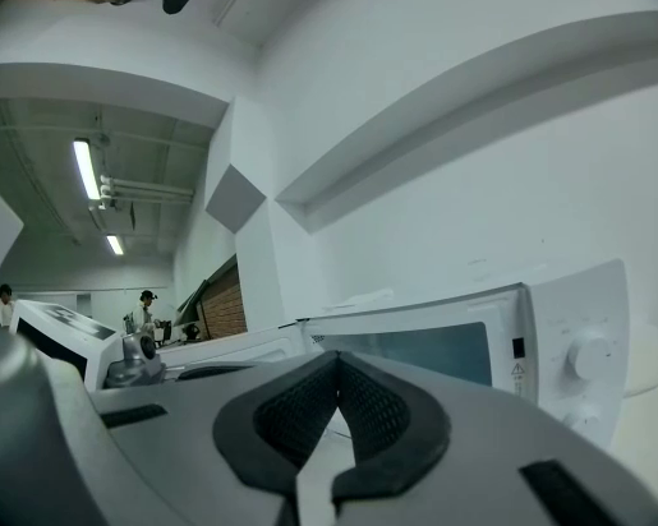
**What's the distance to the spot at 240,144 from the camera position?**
The depth is 0.729 meters.

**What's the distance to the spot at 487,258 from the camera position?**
The depth is 0.409 meters.

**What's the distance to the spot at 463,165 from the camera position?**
The depth is 0.434 meters.

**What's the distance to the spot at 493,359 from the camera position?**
The depth is 0.154 meters.

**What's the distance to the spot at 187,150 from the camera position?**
The depth is 1.959 meters.

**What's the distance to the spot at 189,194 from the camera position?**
The depth is 2.426 meters.

